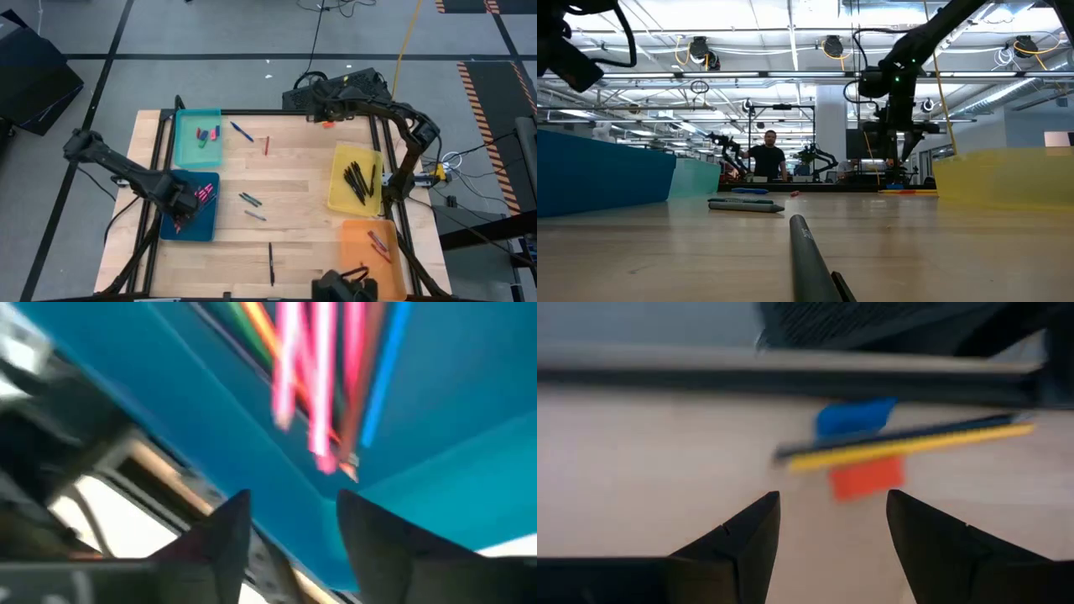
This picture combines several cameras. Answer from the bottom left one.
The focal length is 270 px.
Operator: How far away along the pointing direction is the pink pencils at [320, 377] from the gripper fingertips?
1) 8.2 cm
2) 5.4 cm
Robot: 2)
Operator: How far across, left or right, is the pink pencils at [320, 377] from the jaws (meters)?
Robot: 0.016 m right
